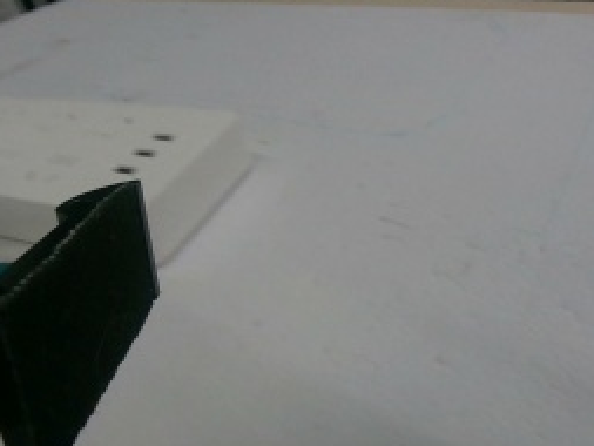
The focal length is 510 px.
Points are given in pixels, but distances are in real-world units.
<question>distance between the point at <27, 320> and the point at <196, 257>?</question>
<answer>16 centimeters</answer>
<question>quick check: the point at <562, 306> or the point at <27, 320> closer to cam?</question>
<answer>the point at <27, 320></answer>
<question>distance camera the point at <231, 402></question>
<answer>16 centimeters</answer>
